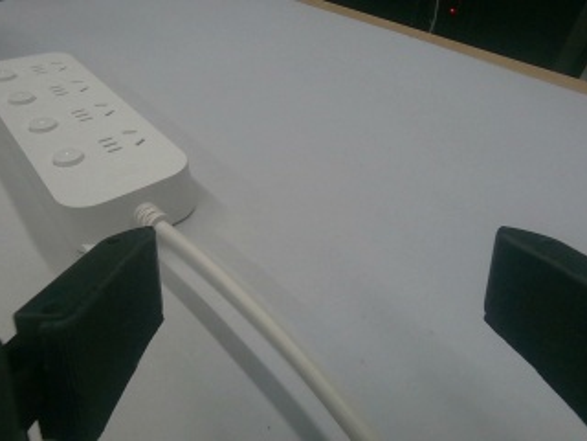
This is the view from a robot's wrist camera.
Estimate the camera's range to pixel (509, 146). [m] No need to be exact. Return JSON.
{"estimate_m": 0.32}
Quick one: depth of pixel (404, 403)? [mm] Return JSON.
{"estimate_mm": 158}
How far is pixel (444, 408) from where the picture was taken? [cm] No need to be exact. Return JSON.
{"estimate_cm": 16}
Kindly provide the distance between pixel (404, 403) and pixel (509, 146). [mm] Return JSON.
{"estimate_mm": 242}
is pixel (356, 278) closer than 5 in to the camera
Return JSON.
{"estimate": false}
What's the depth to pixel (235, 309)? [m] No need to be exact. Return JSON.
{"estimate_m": 0.18}
